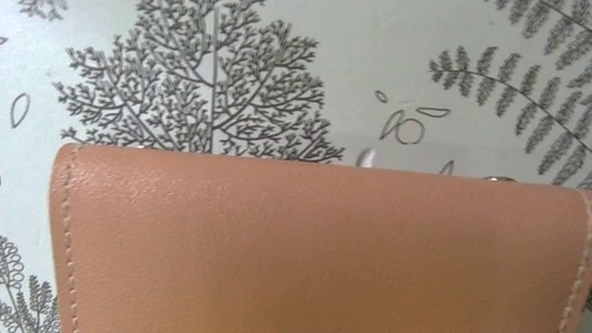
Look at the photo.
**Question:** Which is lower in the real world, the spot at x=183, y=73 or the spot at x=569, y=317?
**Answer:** It's the spot at x=183, y=73.

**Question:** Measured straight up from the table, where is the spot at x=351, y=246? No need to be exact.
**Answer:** It's 0.02m up.

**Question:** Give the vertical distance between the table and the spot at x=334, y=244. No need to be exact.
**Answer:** It's 0.02m up.

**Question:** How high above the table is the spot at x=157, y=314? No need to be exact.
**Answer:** It's 0.02m up.

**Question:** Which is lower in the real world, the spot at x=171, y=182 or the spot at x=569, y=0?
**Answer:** The spot at x=569, y=0 is lower.

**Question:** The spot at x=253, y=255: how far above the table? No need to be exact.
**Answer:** Its height is 0.02m.

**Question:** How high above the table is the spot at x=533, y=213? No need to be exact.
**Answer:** It's 0.02m up.

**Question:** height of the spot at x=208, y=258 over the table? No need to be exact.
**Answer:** Its height is 0.02m.

